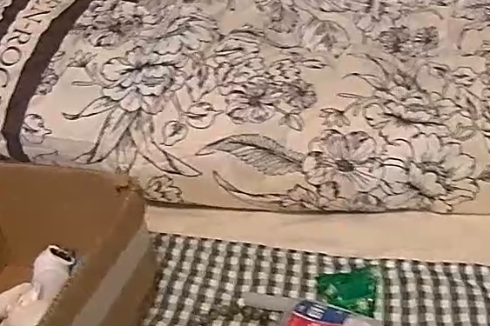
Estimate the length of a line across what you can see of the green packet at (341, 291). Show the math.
Physical span ≈ 6.3 cm
Opposite edges: (317, 291), (377, 291)
Span in pixels = 377 − 317 = 60 px
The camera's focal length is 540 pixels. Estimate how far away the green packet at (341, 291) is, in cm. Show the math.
Distance = focal length × physical span ÷ span in pixels = 540 × 6.3 ÷ 60 = 56.7 cm
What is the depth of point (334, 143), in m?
0.682
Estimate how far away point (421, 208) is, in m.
0.704
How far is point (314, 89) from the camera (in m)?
0.715
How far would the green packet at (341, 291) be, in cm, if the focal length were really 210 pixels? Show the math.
Distance = focal length × physical span ÷ span in pixels = 210 × 6.3 ÷ 60 = 22.1 cm
